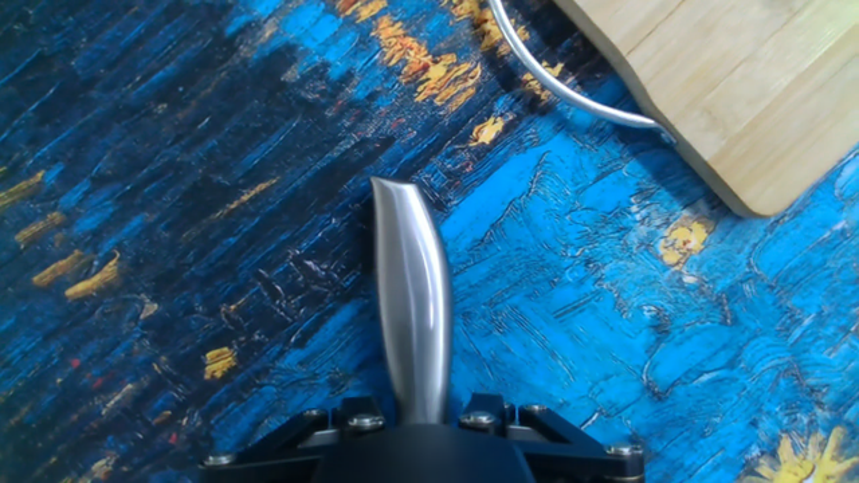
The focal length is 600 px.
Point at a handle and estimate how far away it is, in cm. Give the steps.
Position in the image: (412, 279)
Edges: (380, 302), (450, 297)
Size in the image = √((450 − 380)² + (302 − 297)²) = 70 px
True size ≈ 2.5 cm
Distance = focal length × true size ÷ size in the image = 600 × 2.5 ÷ 70 = 21.4 cm
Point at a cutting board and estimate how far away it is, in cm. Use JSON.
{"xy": [738, 67], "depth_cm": 25.5}
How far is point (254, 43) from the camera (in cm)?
27.0
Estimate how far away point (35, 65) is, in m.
0.268
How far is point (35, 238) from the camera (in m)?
0.267
